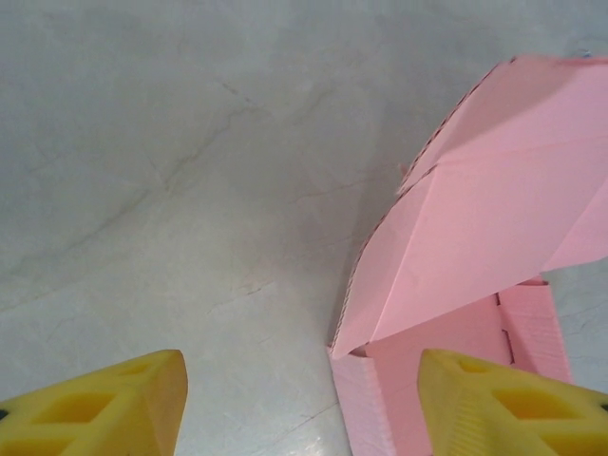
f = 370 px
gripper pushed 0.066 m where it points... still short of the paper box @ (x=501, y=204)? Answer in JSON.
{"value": true}
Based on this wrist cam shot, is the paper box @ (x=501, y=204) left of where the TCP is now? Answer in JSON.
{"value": false}
